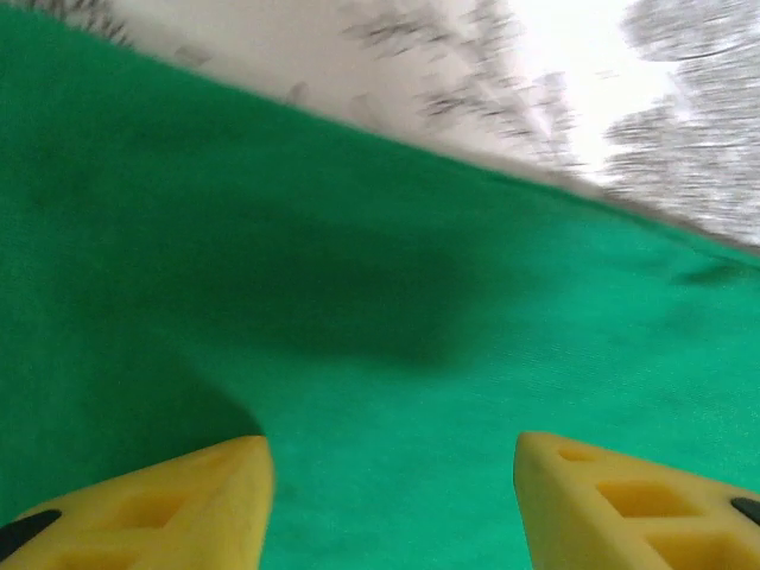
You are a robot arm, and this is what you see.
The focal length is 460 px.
From the tips of the fingers, how far is it to the green cloth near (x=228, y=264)? Don't use digits.
Answer: Five centimetres.
